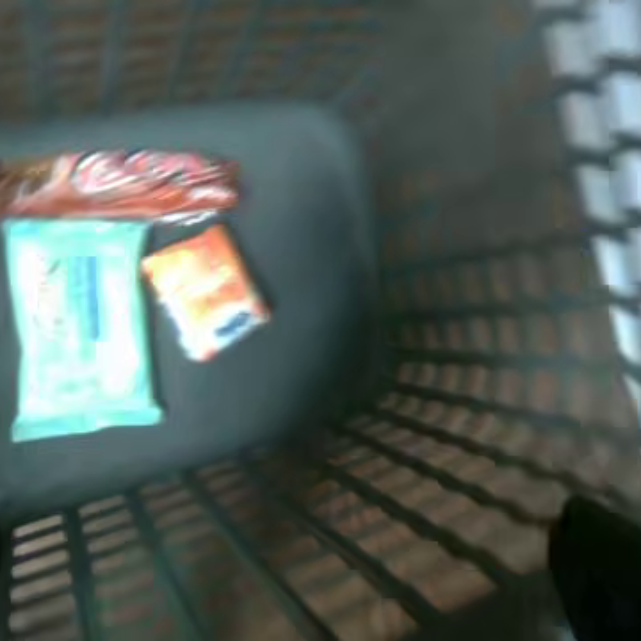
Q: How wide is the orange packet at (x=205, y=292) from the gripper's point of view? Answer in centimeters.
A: 5.9 centimeters
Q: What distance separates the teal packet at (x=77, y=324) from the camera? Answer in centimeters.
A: 34.4 centimeters
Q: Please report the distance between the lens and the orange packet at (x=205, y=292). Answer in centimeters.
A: 36.4 centimeters
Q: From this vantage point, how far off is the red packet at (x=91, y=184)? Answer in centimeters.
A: 34.4 centimeters
